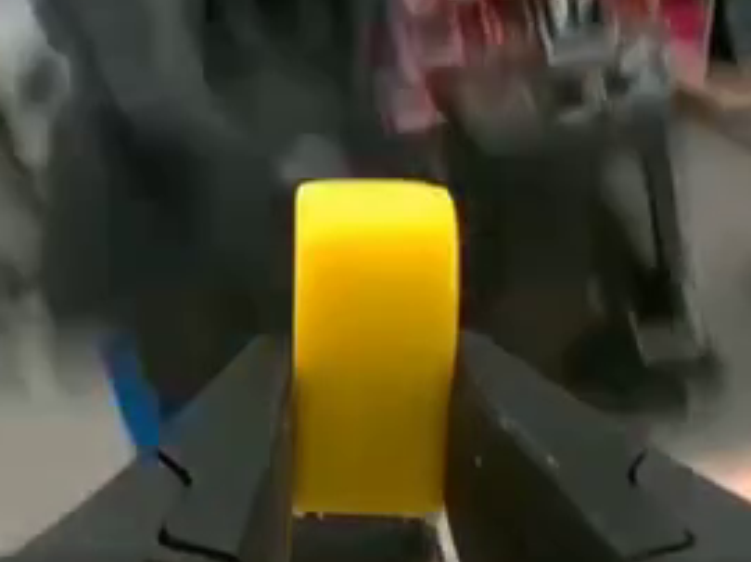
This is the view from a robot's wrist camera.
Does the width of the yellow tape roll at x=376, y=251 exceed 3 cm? no
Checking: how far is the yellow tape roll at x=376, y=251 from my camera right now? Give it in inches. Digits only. 3.9
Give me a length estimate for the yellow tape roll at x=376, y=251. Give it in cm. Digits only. 3.7
